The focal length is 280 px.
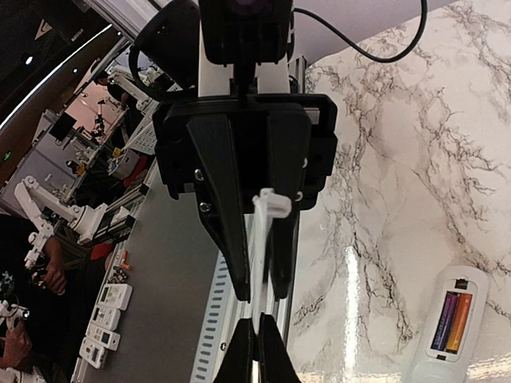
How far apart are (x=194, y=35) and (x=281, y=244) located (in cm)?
15.4

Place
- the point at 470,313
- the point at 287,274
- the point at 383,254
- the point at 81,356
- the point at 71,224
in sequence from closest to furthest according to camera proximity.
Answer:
the point at 287,274, the point at 470,313, the point at 383,254, the point at 81,356, the point at 71,224

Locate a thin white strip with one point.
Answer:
(261,255)

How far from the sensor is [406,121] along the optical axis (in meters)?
0.300

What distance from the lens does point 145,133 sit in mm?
849

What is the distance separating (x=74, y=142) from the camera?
264.1 centimetres

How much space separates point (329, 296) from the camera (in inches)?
9.77

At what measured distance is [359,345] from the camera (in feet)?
0.653

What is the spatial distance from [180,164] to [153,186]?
640 mm

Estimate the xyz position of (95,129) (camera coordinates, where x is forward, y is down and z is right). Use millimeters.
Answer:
(3017, -748, -1923)

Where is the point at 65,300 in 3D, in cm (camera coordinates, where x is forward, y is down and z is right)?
(78.0, 39.4, -66.1)

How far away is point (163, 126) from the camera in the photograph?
12.9 cm

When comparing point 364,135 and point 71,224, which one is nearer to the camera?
point 364,135

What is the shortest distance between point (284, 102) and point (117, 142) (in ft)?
11.104

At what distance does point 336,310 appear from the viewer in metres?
0.235

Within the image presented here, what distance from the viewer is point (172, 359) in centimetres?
32.4

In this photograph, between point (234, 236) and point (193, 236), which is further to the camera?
point (193, 236)

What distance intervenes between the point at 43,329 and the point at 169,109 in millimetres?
1017
